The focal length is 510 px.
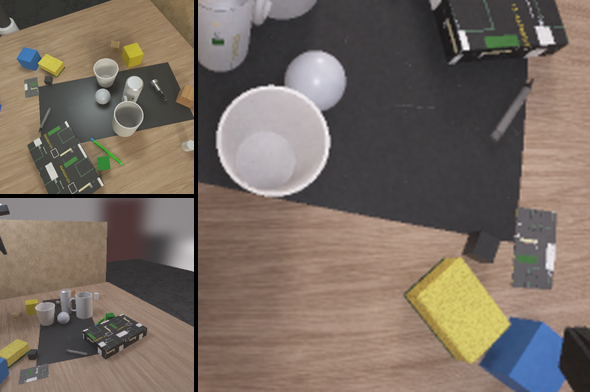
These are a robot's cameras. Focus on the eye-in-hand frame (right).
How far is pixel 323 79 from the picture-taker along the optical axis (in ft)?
1.414

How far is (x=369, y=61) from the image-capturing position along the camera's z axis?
1.665ft

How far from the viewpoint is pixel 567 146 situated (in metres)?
0.573

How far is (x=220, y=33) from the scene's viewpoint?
37.2 centimetres

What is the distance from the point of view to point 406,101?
51.4 centimetres

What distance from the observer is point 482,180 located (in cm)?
53.0

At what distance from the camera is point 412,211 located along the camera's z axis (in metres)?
0.501
